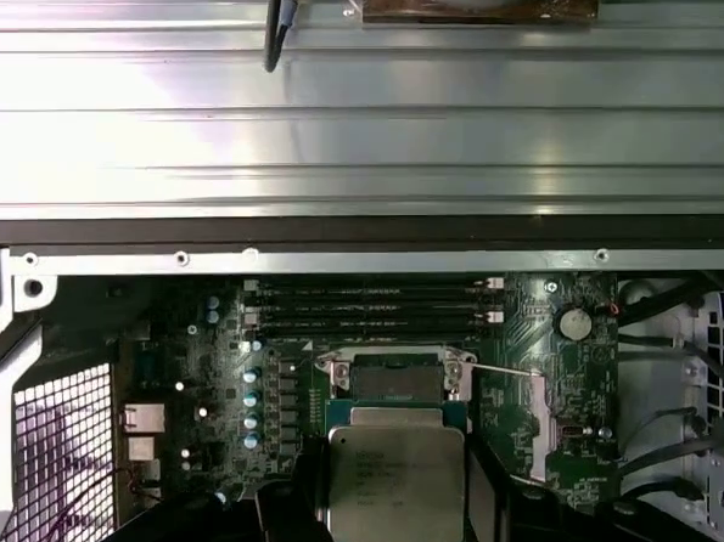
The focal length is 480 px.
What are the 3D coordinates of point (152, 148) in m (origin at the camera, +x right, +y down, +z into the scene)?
(-0.142, -0.083, 0.328)

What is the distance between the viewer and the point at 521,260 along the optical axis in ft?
0.520

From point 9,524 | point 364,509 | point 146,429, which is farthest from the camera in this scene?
point 146,429

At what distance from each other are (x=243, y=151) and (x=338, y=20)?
0.360ft

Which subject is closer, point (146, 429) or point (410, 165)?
point (146, 429)

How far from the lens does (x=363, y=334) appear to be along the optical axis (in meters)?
0.305

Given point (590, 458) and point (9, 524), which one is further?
point (590, 458)

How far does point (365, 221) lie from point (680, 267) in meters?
0.106

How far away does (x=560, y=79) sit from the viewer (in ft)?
1.079

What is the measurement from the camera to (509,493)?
0.109m

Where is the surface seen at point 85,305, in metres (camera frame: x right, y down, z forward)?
(-0.115, 0.015, 0.200)

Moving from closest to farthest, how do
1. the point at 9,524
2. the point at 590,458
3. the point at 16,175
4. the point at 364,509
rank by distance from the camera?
the point at 364,509, the point at 9,524, the point at 590,458, the point at 16,175

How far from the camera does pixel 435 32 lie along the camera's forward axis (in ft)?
1.086

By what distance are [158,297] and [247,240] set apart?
0.526 ft

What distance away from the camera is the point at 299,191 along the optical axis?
1.077 ft

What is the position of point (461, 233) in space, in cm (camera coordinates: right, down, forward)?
(3.3, -1.2, 15.8)

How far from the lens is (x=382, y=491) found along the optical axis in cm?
14.7

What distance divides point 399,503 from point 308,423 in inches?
6.53

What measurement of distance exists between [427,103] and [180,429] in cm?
26.8

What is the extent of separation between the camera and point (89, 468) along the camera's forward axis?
9.60 inches

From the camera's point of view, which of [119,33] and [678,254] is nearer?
[678,254]

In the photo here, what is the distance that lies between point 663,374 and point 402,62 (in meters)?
0.276

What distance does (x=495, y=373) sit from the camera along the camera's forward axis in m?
0.306
